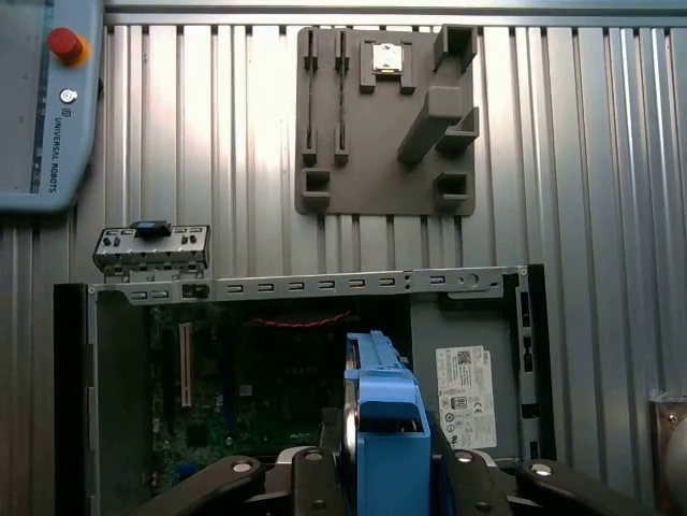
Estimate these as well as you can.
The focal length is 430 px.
So how far away from us is the grey power-supply box at (466, 377) in this picture? Use centimeters.
32.5
How far away from the viewer does the point at (234, 138) sit? Use centimeters.
48.8
What's the depth to the point at (586, 366)? Use centimeters.
48.9
How far is the point at (658, 113) from me, looking through this camera? Use centimeters.
51.7
Depth to the point at (293, 33), please. Use centimeters.
49.9
Between the point at (398, 300) and the point at (435, 202), which is nearer the lens?
point at (398, 300)
What distance is the point at (627, 94) from the camera at? Use centimeters.
51.8
What is the Euclidean distance between the point at (627, 94) and the grey power-supply box at (466, 377)? Use centimeters.
43.7
